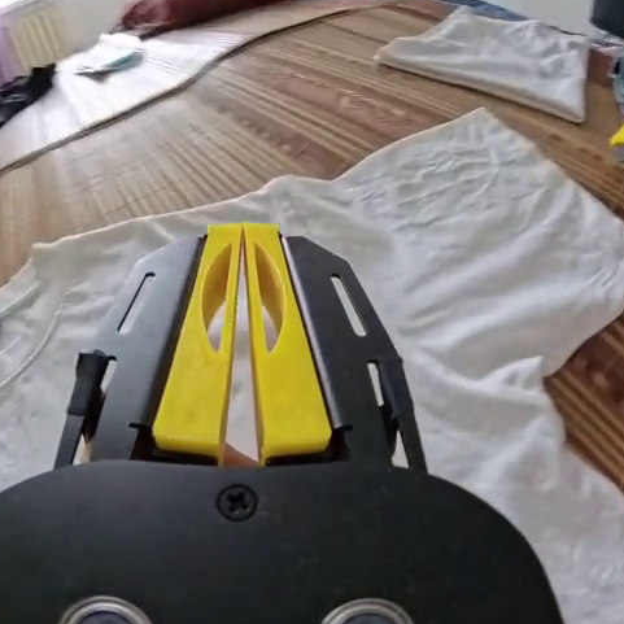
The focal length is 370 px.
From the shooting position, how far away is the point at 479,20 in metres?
0.686

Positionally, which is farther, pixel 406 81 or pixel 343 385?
pixel 406 81

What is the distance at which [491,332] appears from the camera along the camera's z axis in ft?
0.929

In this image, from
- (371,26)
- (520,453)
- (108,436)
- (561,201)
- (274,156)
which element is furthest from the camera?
(371,26)

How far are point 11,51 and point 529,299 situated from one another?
4842mm

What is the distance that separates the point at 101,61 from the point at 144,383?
1320 mm

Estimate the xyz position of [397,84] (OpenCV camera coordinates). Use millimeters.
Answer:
(148, -339, 497)

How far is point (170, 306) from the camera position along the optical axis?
0.287 feet

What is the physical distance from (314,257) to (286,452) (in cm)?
5.7

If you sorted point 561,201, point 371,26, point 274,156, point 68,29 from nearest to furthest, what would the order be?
point 561,201 < point 274,156 < point 371,26 < point 68,29

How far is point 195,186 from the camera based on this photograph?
0.451 meters

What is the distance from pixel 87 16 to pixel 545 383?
4.847 m

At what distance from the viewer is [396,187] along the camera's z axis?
0.378 meters

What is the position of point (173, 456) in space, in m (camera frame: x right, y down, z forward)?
(-0.026, 0.030, 0.068)

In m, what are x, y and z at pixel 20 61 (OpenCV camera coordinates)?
(-3.204, -2.677, 2.546)

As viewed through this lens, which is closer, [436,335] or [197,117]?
[436,335]

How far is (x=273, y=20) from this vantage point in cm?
79.7

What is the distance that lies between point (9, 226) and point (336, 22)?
0.842 m

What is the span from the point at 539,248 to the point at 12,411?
50.5 cm

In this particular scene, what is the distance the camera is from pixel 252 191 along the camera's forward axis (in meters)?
0.436

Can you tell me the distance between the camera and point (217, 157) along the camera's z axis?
0.484 metres

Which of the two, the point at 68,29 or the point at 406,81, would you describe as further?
the point at 68,29

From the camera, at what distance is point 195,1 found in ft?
2.992
